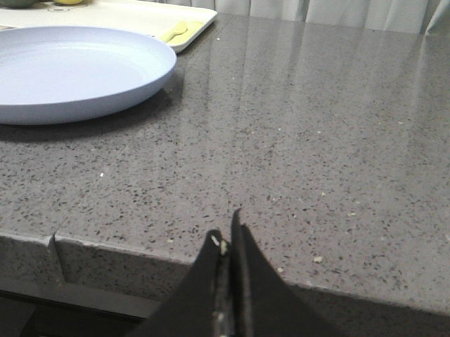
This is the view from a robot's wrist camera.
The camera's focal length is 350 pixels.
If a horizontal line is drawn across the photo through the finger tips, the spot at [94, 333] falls below it.
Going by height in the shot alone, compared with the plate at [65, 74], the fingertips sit lower.
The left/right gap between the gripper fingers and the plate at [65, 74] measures 17.0 centimetres left.
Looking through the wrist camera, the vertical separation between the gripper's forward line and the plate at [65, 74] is 2.8 centimetres up.
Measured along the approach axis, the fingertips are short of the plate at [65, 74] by 27.4 centimetres.
